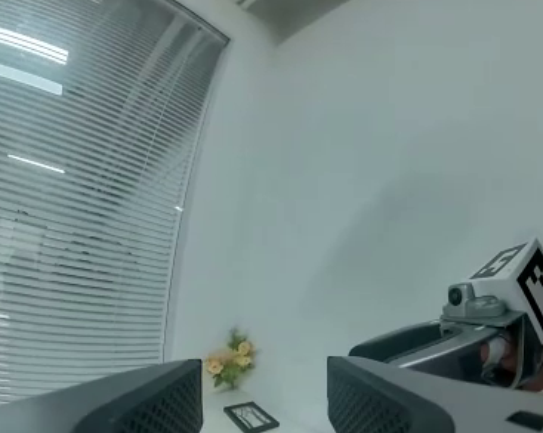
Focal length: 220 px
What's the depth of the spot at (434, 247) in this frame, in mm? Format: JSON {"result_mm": 473}
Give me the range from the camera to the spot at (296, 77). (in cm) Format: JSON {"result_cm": 106.4}
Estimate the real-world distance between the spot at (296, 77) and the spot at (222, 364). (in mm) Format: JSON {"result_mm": 1310}
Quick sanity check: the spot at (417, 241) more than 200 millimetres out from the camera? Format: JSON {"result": true}
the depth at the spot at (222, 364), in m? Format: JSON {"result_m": 0.643}
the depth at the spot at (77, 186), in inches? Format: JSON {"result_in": 21.6}
